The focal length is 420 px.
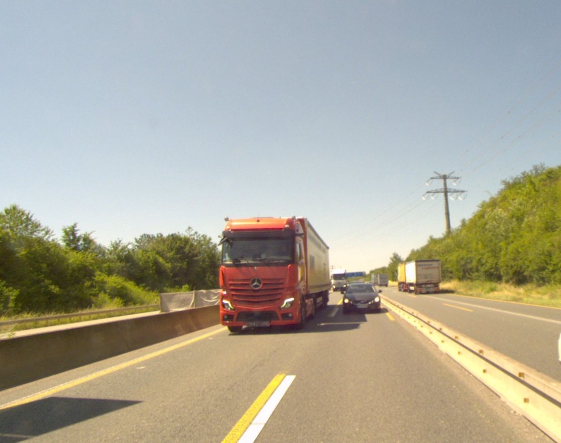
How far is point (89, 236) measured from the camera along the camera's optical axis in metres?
57.3

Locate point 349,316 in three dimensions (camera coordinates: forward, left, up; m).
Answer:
(18.55, -3.21, -4.35)

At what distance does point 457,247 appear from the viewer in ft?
161

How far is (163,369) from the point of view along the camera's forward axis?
893 centimetres

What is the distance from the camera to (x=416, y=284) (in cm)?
4414

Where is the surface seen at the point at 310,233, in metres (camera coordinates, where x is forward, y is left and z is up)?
(17.18, -1.34, -0.51)

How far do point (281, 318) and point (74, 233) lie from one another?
166ft

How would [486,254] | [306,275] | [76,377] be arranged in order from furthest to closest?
[486,254] > [306,275] > [76,377]

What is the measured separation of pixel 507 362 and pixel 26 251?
46.9 metres

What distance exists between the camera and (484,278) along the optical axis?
39.0 m

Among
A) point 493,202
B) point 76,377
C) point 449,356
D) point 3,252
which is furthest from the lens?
point 493,202

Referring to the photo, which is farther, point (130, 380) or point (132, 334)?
point (132, 334)

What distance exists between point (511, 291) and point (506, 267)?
1853 millimetres

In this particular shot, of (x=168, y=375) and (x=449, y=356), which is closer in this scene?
(x=449, y=356)

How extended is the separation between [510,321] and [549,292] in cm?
1325

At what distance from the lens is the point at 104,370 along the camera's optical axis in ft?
30.7

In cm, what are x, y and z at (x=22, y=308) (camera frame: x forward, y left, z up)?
(4008, 2147, -786)

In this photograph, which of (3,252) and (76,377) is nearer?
(76,377)

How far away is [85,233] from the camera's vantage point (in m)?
57.2

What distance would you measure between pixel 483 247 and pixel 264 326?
3371cm

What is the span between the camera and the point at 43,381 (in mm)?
8393

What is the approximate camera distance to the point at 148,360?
10112mm

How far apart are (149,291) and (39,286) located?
20.0 metres
